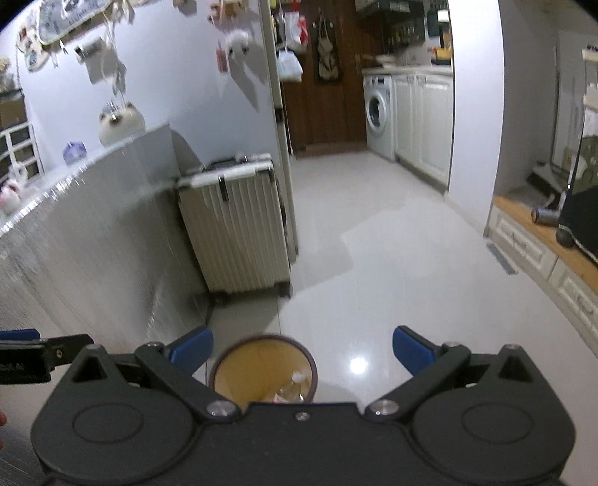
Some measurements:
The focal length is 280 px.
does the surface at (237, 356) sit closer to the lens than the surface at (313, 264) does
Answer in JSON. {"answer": true}
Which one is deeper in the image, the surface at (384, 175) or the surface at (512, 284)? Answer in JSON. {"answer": "surface at (384, 175)"}
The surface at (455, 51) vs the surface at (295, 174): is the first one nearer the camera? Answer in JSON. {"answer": true}
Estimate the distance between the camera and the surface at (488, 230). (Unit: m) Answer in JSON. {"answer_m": 1.31}
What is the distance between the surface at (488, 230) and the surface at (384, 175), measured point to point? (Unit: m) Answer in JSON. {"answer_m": 1.12}
